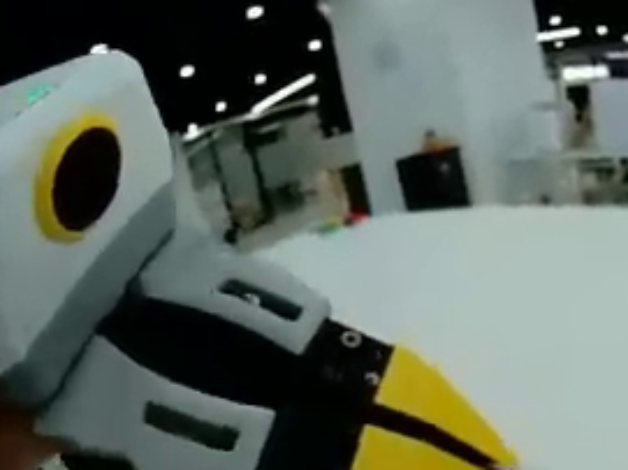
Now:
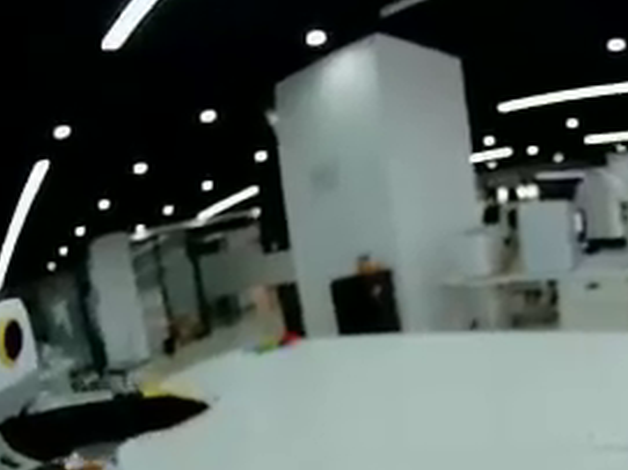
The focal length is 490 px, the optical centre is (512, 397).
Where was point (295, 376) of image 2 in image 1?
[367, 253]
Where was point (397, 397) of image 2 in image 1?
[471, 271]
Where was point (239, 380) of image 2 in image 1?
[308, 262]
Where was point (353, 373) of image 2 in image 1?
[428, 248]
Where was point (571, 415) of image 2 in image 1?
out of view
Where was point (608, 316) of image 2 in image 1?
out of view
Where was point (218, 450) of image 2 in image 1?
hidden
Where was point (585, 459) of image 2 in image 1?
out of view
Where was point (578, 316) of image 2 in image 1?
out of view
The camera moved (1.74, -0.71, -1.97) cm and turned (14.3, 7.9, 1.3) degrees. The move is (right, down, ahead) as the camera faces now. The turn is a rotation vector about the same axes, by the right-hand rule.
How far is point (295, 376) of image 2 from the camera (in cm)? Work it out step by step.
Same point in image 1: (367, 253)
Lens distortion: too large to triangulate
Depth ≈ 118.1 cm
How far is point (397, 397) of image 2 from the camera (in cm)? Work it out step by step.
Same point in image 1: (471, 271)
Lens distortion: small
Without the rotation = (471, 271) rotated by (-14.3, -7.9, -1.3) degrees = (402, 397)
Parallax in x = 402 - 397 = 5 px, too small to triangulate
Depth ≈ 93.3 cm
